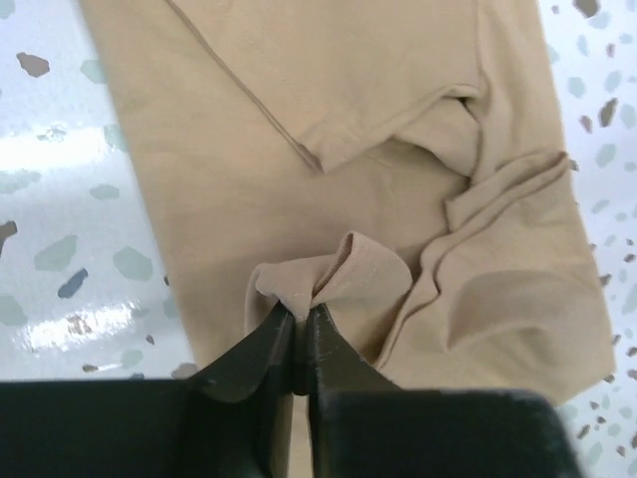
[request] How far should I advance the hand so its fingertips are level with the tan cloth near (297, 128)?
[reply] 8.0 cm
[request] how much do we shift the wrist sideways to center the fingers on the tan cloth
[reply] left 0.4 cm
